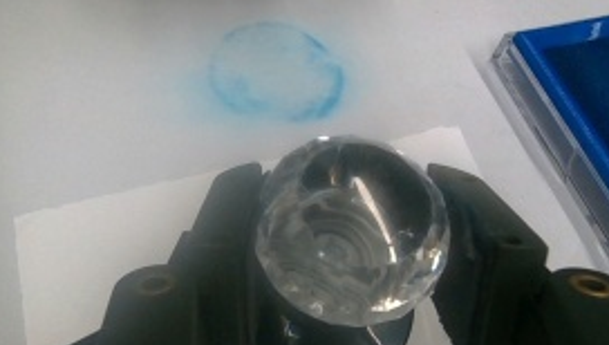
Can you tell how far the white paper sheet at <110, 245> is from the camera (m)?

0.14 m

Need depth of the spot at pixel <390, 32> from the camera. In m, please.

0.19 m

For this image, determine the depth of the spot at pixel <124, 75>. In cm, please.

17 cm

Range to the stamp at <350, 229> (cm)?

8 cm

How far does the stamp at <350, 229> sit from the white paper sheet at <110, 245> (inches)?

3 in

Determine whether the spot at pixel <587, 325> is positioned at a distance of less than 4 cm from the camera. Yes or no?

no

